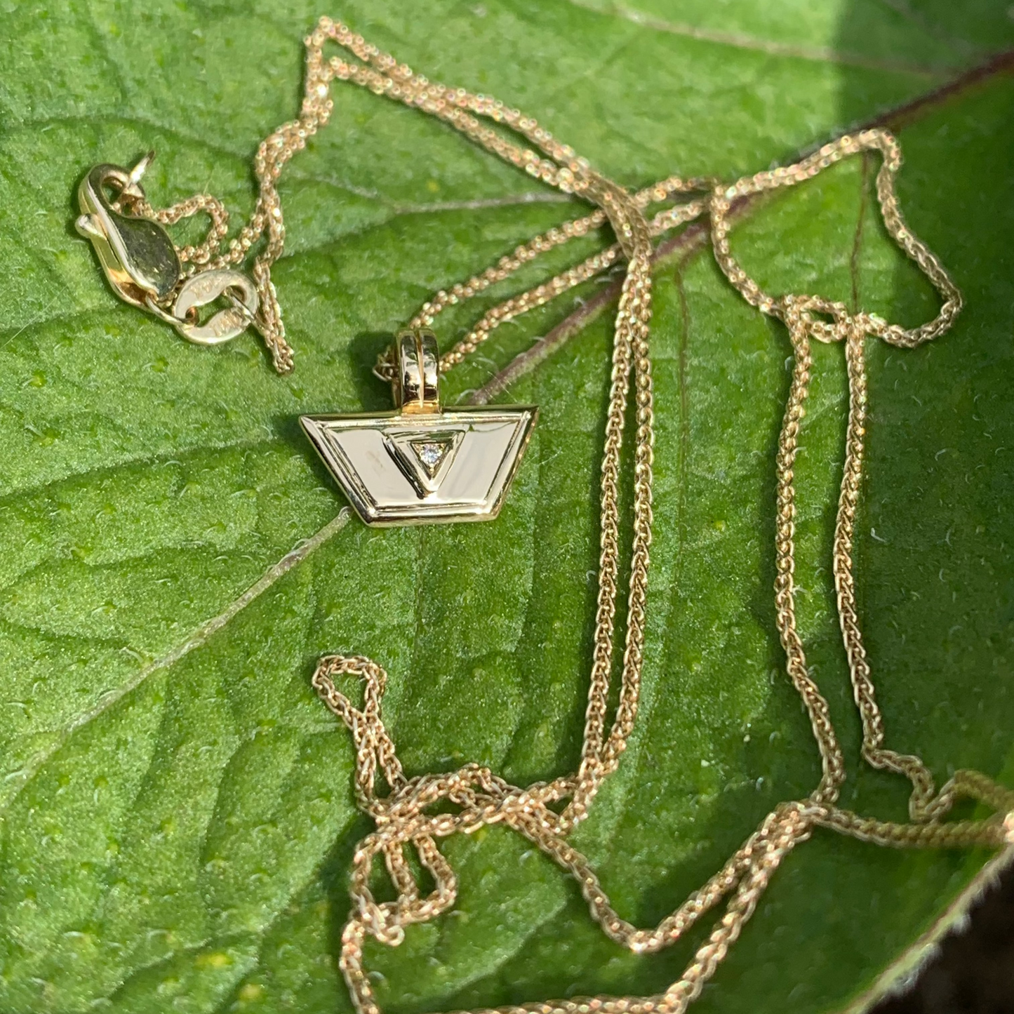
I'm checking: the lobster clasp further than 6 inches from the camera? Return JSON. Answer: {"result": false}
What is the true 3D distance from pixel (76, 211) to the pendant bail at (417, 372) (inches)? Round it. Return JSON. Answer: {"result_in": 1}
What is the depth value of the trapezoid pendant at (423, 448) (inches)? Round it. Return JSON. Answer: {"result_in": 4}
How far is the pendant bail from where the picture was taken (inches)? Round it. Return JSON. Answer: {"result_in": 4}
Tell me if pixel (154, 608) is nearer to the camera than 1.6 inches. Return JSON. Answer: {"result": false}
From the camera, how far is pixel (710, 257) (inches)? Round it. Return JSON. Answer: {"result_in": 4}
depth from camera for pixel (76, 211)
Answer in inches. Round it. Return JSON. Answer: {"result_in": 4}
How far is the lobster clasp at (128, 235) to the trapezoid pendant at (423, 448) (inches)? Round it. Return JSON. Answer: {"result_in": 1}
